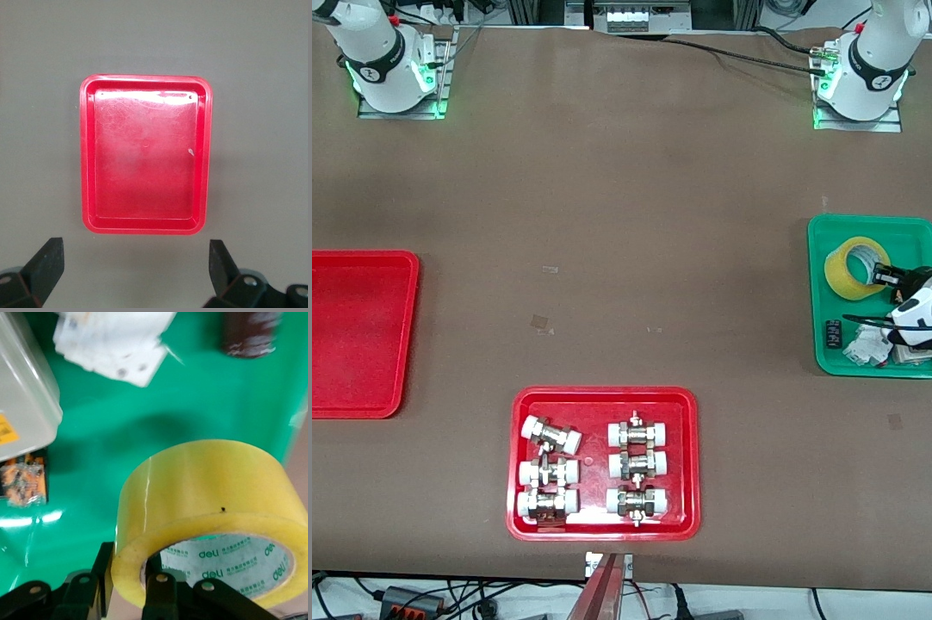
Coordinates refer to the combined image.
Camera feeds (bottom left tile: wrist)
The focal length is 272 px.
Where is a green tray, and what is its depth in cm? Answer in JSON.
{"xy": [103, 439], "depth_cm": 18.7}
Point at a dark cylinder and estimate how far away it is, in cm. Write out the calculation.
Position in the image: (253, 320)
Edge pixels: (224, 313), (278, 323)
Size in the image = √((278 − 224)² + (323 − 313)²) = 55 px
Real size ≈ 2.6 cm
Distance = focal length × real size ÷ size in the image = 272 × 2.6 ÷ 55 = 12.9 cm
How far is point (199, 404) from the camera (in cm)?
18.2
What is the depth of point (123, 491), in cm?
15.3
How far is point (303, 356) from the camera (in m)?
0.14
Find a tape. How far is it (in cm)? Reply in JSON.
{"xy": [222, 494], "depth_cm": 11.1}
